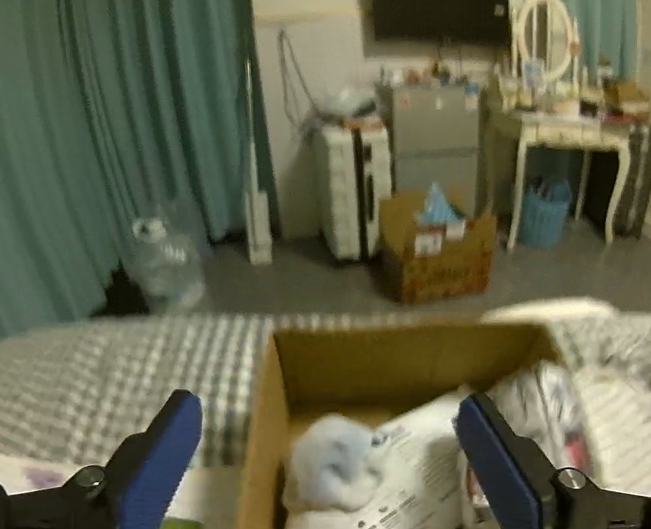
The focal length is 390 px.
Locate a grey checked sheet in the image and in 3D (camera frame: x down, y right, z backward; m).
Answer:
(75, 375), at (0.120, -0.282, -0.365)

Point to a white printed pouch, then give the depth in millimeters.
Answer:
[410,510], 228 millimeters

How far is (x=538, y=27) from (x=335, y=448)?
2180 mm

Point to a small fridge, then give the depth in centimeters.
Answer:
(436,139), 152.7 centimeters

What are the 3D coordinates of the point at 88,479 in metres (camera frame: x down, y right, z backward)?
(0.047, -0.054, -0.067)

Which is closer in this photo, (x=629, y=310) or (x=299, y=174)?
(x=629, y=310)

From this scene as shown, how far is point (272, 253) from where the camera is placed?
195.1 cm

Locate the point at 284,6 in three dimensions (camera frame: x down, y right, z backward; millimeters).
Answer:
(-1190, -185, -1522)

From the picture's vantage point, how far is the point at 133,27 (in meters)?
1.492

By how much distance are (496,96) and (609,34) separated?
966mm

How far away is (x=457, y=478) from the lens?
22.9 centimetres

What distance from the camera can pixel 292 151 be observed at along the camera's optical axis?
185.8 cm

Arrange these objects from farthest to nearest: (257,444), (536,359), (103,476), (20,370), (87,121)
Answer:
(87,121) → (20,370) → (536,359) → (257,444) → (103,476)

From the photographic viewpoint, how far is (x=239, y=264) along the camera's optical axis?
74.57 inches

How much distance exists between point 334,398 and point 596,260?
75.19 inches

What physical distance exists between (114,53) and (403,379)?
1.986 meters

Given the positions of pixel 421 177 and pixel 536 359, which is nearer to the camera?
pixel 536 359

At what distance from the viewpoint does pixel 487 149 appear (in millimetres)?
1829

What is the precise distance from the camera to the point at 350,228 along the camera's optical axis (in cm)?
166.0

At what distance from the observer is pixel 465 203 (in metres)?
1.693

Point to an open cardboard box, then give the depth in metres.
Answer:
[266, 439], 0.234 metres
